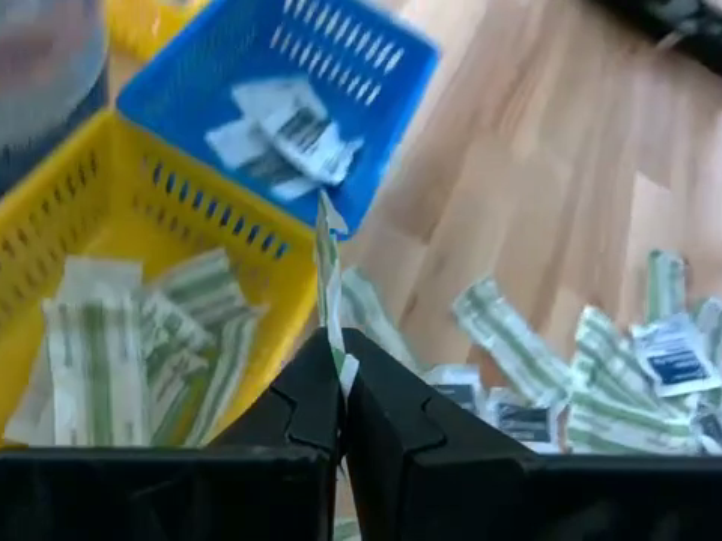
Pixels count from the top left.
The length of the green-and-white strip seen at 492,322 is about 7.8 cm.
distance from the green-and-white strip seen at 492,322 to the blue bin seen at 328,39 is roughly 19.3 cm
